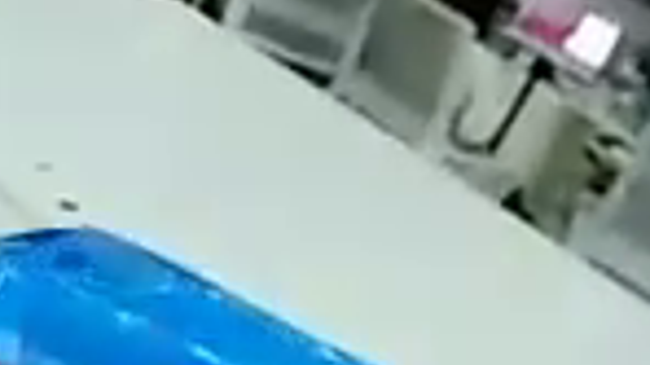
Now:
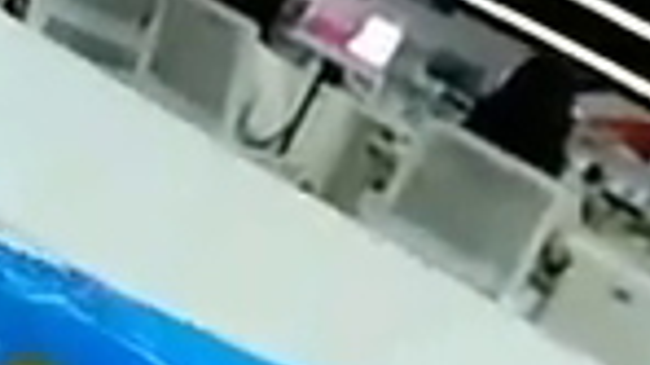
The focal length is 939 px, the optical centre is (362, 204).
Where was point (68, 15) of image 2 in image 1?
[271, 4]
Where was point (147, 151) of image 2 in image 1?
[366, 192]
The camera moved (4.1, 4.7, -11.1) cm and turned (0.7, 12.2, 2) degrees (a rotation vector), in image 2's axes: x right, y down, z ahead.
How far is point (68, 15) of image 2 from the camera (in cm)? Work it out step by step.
Match in image 1: (271, 4)
Lens distortion: too large to triangulate
Depth ≈ 258.6 cm
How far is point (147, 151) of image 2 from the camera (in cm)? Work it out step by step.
Match in image 1: (366, 192)
Lens distortion: small
Without the rotation = (366, 192) rotated by (-0.7, -12.2, -2) degrees = (163, 207)
Shift in y = 207 - 151 = 56 px
Pixels from centre = 207 - 204 = 3 px
Depth = (focal length * move down - pixels from centre * move ahead) / shift = (939 * 4.7 - 3 * (-11.1)) / 56 = (4413.3 - (-33.3)) / 56 = 4446.6 / 56 = 79.4 cm
